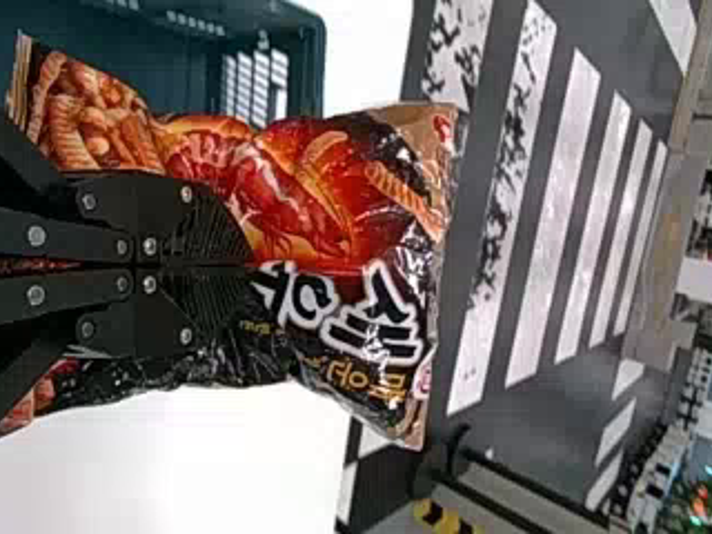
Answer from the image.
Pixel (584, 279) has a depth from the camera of 3.98 m.
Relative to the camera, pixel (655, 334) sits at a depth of 5.84 m.
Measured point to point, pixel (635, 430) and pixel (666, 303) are 2.82 m apart.
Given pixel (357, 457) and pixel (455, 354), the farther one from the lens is pixel (455, 354).
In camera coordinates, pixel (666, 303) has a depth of 6.63 m.
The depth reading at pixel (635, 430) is 8.10 m.
